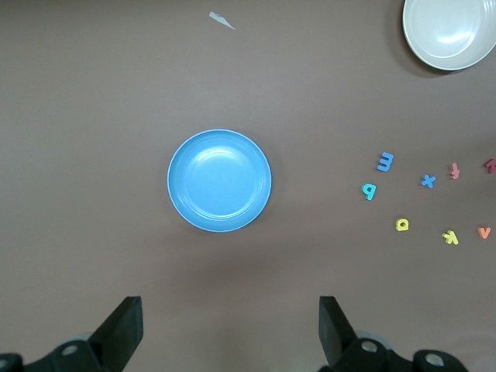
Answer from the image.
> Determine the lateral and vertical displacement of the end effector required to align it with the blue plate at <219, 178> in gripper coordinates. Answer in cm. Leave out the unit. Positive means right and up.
-5.0, 4.6
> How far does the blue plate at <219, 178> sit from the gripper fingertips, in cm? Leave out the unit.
43.5
